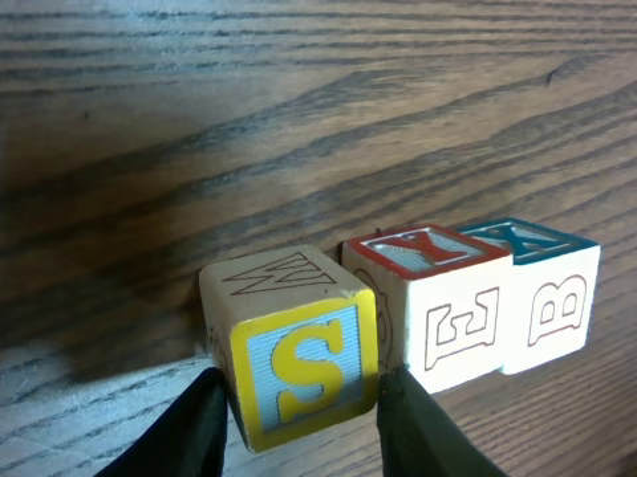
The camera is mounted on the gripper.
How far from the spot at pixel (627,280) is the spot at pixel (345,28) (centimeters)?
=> around 15.3 centimeters
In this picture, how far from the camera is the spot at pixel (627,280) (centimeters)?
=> around 17.5 centimeters
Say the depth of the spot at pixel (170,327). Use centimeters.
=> around 10.1 centimeters
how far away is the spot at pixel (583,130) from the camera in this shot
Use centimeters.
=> around 14.1 centimeters
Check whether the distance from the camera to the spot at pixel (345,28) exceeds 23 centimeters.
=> no
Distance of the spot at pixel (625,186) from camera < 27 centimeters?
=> yes
